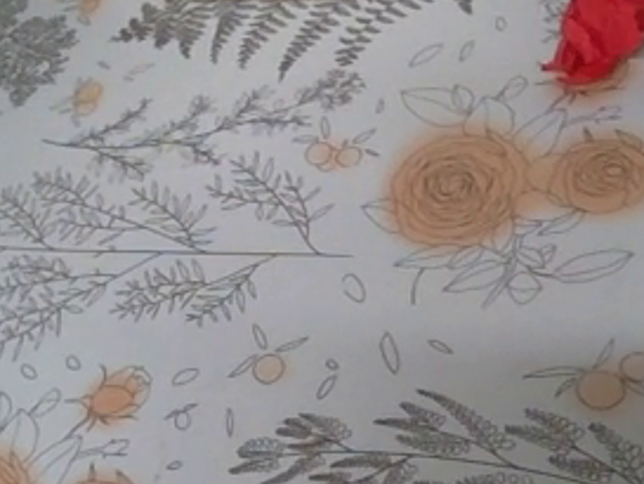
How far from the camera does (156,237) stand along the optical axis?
301 millimetres

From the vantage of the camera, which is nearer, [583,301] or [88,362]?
[583,301]

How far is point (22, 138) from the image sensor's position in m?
0.350

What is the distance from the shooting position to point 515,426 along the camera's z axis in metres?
0.230

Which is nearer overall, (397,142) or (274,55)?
(397,142)

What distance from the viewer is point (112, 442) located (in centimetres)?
26.0

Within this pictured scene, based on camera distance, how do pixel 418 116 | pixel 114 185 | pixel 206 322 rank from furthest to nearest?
pixel 114 185 > pixel 418 116 > pixel 206 322

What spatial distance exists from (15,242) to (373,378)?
0.474 ft

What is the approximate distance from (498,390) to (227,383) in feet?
0.251

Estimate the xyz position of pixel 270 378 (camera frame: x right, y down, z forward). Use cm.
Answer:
(-1.5, 3.9, 25.8)

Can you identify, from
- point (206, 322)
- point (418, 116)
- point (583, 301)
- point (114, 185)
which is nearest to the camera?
point (583, 301)

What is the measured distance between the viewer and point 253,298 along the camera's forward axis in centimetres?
27.5

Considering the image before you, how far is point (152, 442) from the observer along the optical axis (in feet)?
0.842

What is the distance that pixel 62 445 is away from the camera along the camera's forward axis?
0.868 ft

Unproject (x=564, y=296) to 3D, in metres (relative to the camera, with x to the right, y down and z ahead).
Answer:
(0.064, 0.015, 0.247)

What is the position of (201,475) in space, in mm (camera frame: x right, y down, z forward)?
(-33, 64, 246)

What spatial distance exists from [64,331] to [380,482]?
117 millimetres

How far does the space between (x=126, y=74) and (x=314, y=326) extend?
0.145 m

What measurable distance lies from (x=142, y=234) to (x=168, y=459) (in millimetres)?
82

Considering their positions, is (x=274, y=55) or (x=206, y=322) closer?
(x=206, y=322)

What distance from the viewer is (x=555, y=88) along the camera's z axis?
28.9 cm

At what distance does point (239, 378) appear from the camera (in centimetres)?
26.1
